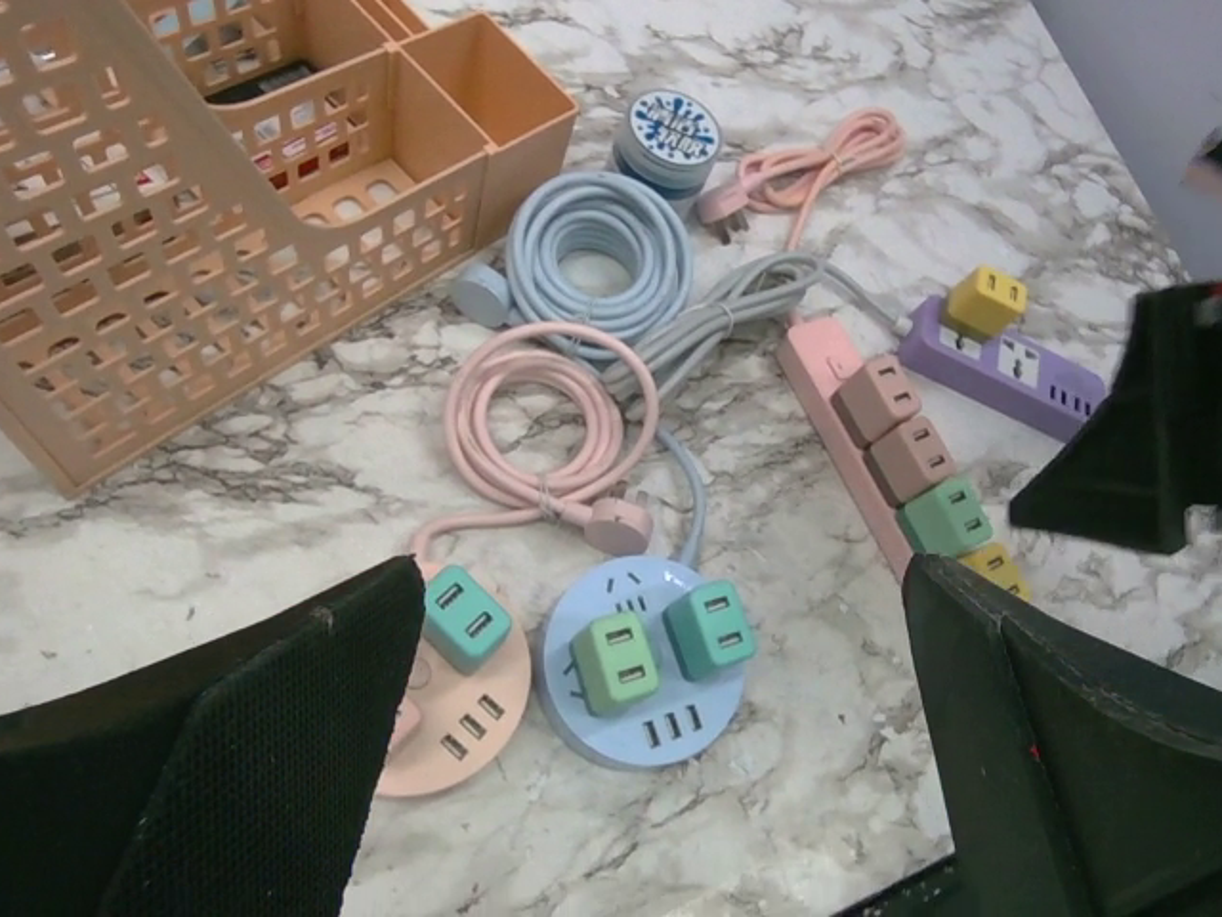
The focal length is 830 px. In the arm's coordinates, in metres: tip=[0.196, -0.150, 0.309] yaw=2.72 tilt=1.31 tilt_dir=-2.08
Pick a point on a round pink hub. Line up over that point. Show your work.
Round pink hub: pixel (451, 734)
Going straight down, the gripper lands at: (489, 736)
Offset right in the picture ≈ -0.017 m
Offset up in the picture ≈ 0.000 m
Picture right, in the arm's axes = (cos(yaw), sin(yaw)) = (cos(2.72), sin(2.72)) = (-0.912, 0.409)
Picture up, in the arm's axes = (-sin(yaw), cos(yaw)) = (-0.409, -0.912)
Move = offset right · picture right + offset up · picture up = -0.017 · (-0.912, 0.409) + 0.000 · (-0.409, -0.912) = (0.016, -0.007) m
New position = tip + move = (0.196, -0.150) + (0.016, -0.007) = (0.212, -0.157) m
Length of the move = √(0.016² + (-0.007)²) = 0.017 m
Already lined up (within 0.02 m)? 0.017 < 0.02, so yes
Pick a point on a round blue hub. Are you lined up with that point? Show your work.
Round blue hub: pixel (642, 734)
Going straight down, the gripper lands at: (489, 736)
Offset right in the picture ≈ 0.074 m
Offset up in the picture ≈ 0.004 m
Picture right, in the arm's axes = (cos(yaw), sin(yaw)) = (cos(2.72), sin(2.72)) = (-0.912, 0.409)
Picture up, in the arm's axes = (-sin(yaw), cos(yaw)) = (-0.409, -0.912)
Move = offset right · picture right + offset up · picture up = 0.074 · (-0.912, 0.409) + 0.004 · (-0.409, -0.912) = (-0.069, 0.027) m
New position = tip + move = (0.196, -0.150) + (-0.069, 0.027) = (0.127, -0.123) m
Length of the move = √((-0.069)² + 0.027²) = 0.074 m
Lined up (within 0.02 m)? 0.074 ≥ 0.02, so no
